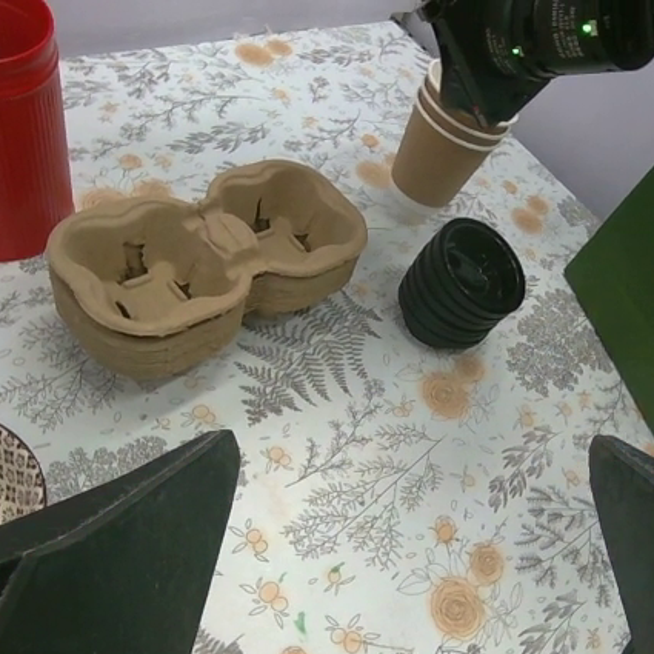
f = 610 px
distance gripper fingertips→the cup at (462, 285) in cm? Number only. -> 33.0
Distance the end effector must still advance to draw even with the floral table cover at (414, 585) in cm? Number only. -> 7.1
